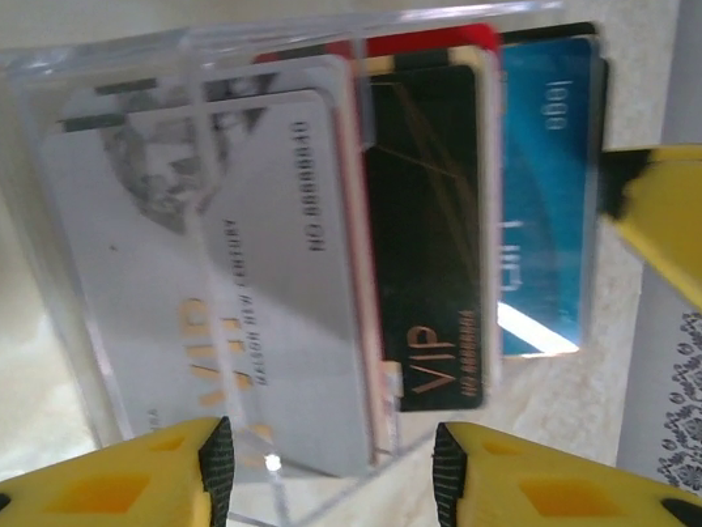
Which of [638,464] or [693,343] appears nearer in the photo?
[693,343]

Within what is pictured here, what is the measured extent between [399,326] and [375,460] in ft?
0.105

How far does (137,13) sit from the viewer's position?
11.3 centimetres

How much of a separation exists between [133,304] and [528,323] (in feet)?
0.347

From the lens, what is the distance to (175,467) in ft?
0.230

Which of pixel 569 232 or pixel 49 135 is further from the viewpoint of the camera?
pixel 569 232

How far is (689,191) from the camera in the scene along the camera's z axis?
106 millimetres

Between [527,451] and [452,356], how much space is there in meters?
0.053

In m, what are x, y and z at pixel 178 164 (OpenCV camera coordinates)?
(-0.032, -0.019, 0.094)

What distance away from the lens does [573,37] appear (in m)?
0.123

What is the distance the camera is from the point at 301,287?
0.103 meters

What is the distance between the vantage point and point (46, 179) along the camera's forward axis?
102 mm

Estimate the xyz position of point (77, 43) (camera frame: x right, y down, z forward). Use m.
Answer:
(-0.057, -0.046, 0.104)

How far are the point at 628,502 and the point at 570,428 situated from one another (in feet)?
1.375

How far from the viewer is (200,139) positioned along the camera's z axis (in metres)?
0.093

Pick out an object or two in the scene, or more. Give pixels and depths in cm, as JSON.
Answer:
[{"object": "credit cards", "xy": [314, 239], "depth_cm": 9.9}, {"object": "red card", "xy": [430, 42], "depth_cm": 10.7}, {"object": "blue card", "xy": [548, 200], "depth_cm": 13.6}]

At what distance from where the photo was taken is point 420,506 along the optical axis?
25.6 centimetres

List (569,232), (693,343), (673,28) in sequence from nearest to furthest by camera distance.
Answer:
(569,232)
(673,28)
(693,343)
